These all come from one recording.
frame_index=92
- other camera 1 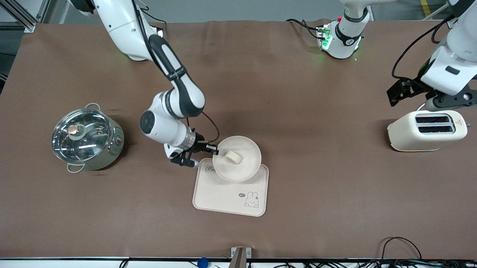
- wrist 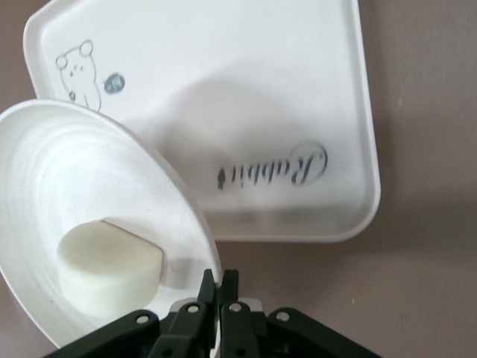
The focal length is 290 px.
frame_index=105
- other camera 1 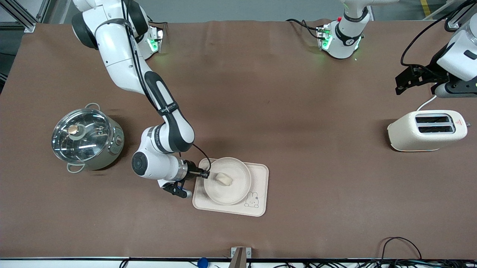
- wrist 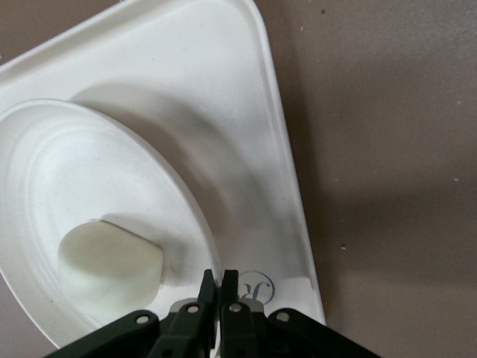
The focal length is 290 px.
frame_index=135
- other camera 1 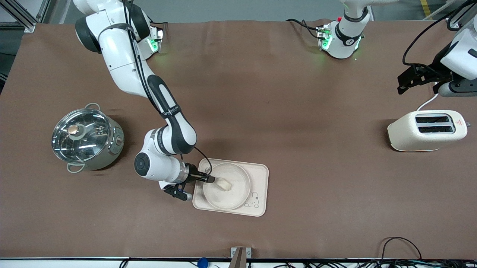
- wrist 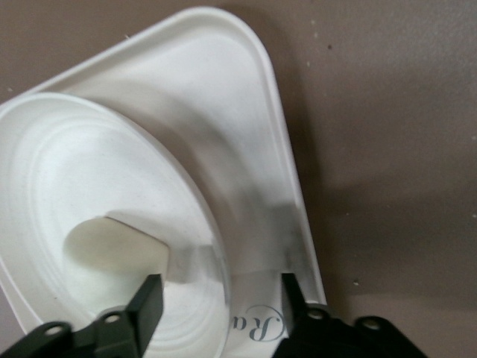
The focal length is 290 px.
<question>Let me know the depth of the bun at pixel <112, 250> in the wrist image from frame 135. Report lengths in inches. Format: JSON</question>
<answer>{"result_in": 6}</answer>
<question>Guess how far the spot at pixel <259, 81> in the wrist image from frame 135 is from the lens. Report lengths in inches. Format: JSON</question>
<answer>{"result_in": 5}</answer>
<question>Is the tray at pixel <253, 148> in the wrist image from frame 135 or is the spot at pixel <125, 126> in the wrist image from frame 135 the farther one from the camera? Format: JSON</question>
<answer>{"result": "spot at pixel <125, 126> in the wrist image from frame 135"}</answer>
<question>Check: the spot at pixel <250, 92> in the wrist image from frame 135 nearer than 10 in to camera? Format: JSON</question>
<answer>{"result": true}</answer>
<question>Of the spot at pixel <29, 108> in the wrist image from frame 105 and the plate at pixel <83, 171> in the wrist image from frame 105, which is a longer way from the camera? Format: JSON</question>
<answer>{"result": "plate at pixel <83, 171> in the wrist image from frame 105"}</answer>
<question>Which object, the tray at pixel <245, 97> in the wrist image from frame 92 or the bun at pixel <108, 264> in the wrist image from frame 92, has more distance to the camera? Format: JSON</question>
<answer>{"result": "tray"}</answer>
